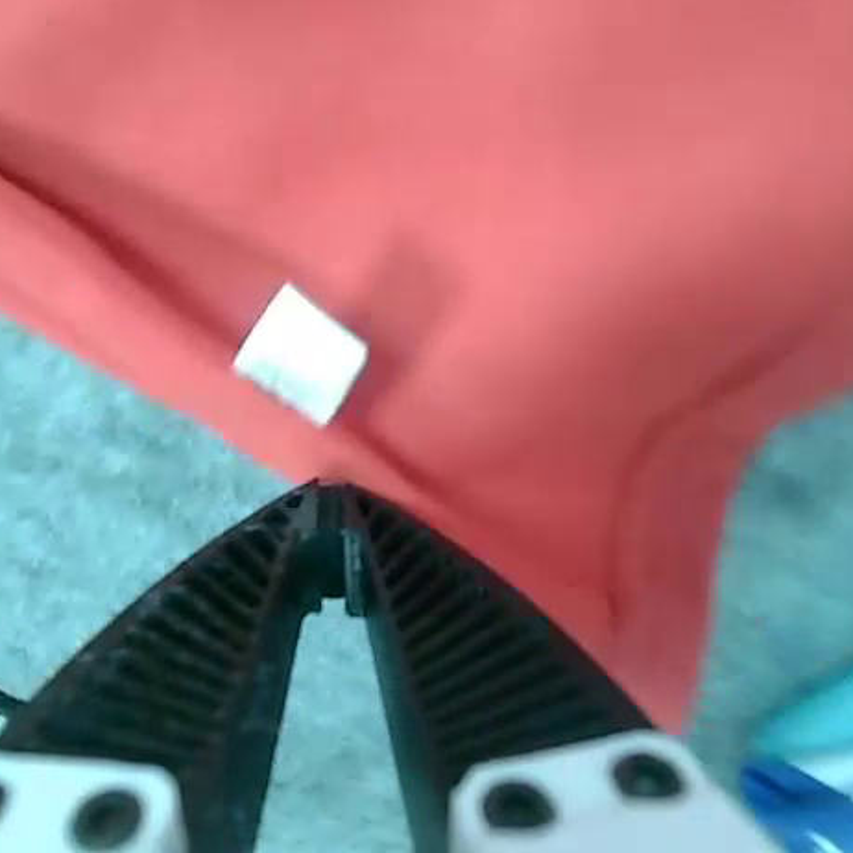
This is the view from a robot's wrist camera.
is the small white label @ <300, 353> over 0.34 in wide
yep
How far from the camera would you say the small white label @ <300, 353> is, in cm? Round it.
14 cm
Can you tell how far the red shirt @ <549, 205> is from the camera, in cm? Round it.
12 cm
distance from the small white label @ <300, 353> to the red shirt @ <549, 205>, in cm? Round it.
5 cm
